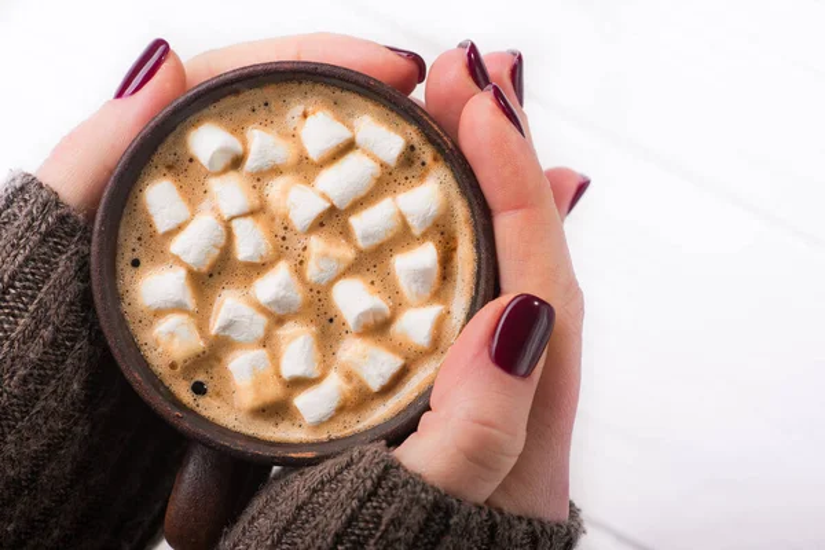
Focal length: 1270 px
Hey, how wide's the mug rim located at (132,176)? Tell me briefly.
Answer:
About 0.086 m, judging by the image.
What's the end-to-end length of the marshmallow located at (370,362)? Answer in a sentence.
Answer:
It measures roughly 0.013 m.
